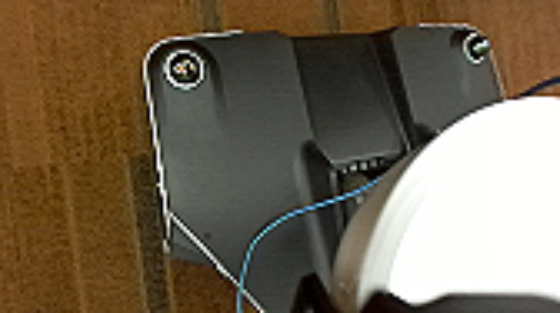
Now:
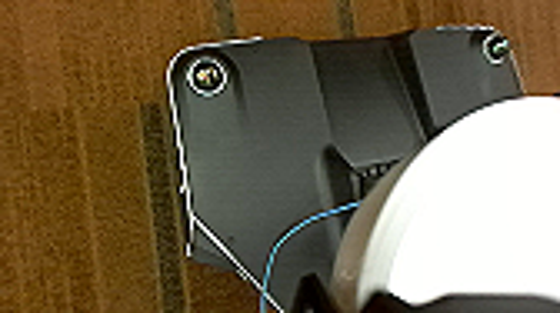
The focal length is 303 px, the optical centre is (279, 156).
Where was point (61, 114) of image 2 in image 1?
[47, 171]
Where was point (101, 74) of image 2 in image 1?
[88, 128]
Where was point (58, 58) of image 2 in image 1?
[42, 114]
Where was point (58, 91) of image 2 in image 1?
[42, 147]
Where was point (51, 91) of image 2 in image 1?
[35, 147]
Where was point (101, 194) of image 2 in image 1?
[89, 251]
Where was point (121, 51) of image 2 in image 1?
[109, 103]
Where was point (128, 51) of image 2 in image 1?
[115, 103]
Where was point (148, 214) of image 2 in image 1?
[138, 269]
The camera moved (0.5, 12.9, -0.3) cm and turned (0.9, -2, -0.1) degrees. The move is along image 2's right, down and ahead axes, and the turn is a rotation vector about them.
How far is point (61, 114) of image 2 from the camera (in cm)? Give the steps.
In image 1: (47, 171)
Lens distortion: small
With the camera's turn undone = (47, 171) rotated by (-0.9, 2, 0.1) degrees = (63, 175)
Shift in y = 175 - 114 = 61 px
Pixels from centre = 175 - 156 = 19 px
Depth = (focal length * move down - pixels from centre * move ahead) / shift = (303 * 12.9 - 19 * (-0.3)) / 61 = (3908.7 - (-5.7)) / 61 = 3914.4 / 61 = 64.2 cm
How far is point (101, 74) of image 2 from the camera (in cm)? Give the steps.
In image 1: (88, 128)
Lens distortion: small
With the camera's turn undone = (88, 128) rotated by (-0.9, 2, 0.1) degrees = (103, 133)
Shift in y = 133 - 74 = 59 px
Pixels from centre = 133 - 156 = -23 px
Depth = (focal length * move down - pixels from centre * move ahead) / shift = (303 * 12.9 - (-23) * (-0.3)) / 59 = (3908.7 - 6.9) / 59 = 3901.8 / 59 = 66.1 cm
